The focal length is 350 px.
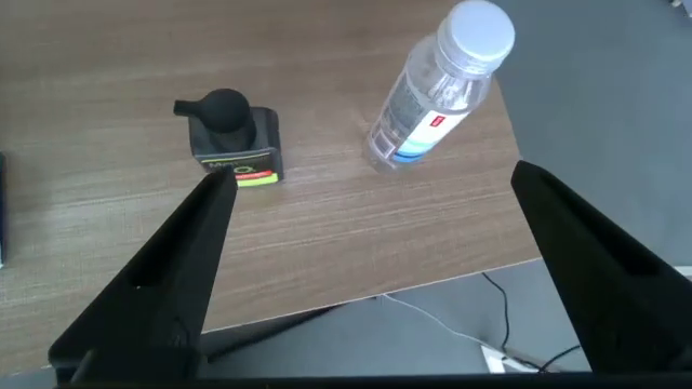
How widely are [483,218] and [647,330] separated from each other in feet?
1.053

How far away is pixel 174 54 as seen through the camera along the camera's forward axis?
36.7 centimetres

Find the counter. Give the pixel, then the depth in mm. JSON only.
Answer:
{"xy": [108, 249], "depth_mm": 322}

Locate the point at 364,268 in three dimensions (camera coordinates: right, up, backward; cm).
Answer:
(2.1, -7.1, -35.1)

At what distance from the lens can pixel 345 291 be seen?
0.345 meters

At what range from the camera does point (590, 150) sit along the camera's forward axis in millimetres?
1333

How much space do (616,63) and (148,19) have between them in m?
1.708

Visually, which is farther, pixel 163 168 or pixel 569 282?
pixel 163 168

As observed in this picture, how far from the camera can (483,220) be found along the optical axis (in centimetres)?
37.6

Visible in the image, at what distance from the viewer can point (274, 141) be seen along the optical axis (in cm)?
26.2

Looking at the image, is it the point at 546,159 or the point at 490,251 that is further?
the point at 546,159

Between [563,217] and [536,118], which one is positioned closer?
[563,217]

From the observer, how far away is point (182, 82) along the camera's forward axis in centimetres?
36.2

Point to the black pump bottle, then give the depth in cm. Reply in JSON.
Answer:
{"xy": [235, 137], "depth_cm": 22.8}

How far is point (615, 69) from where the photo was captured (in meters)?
1.403

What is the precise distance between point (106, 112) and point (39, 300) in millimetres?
180

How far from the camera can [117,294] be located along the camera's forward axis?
7.3cm

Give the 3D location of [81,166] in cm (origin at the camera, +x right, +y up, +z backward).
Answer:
(-24.8, 2.9, -33.2)

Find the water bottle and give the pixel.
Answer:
(439,88)

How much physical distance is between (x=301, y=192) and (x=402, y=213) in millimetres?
107
